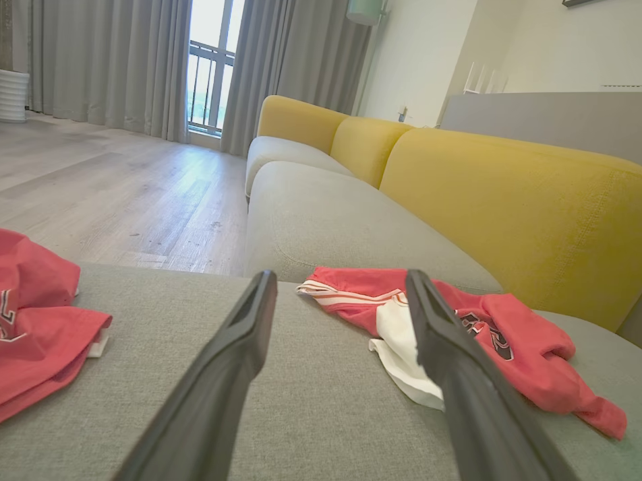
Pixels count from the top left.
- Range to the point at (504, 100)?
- It's roughly 1.39 m from the lens.
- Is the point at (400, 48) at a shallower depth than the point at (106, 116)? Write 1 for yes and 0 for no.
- 1
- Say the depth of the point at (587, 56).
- About 1.31 m.
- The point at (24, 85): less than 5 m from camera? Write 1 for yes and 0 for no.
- 1
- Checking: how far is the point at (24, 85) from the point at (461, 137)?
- I'd say 3.05 m.
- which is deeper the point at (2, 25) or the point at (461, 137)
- The point at (2, 25) sits farther back.
